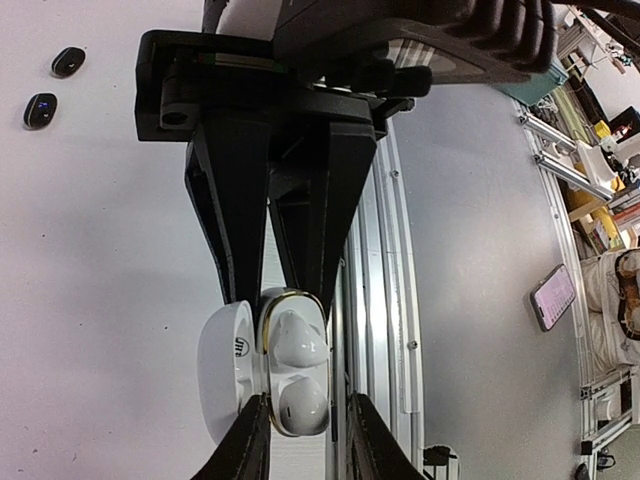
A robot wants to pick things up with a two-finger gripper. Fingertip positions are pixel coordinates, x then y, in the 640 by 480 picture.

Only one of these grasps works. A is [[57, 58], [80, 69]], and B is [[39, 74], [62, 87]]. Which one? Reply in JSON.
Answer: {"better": "A", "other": "misses"}

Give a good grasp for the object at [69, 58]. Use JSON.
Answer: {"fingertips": [[53, 58], [83, 72]]}

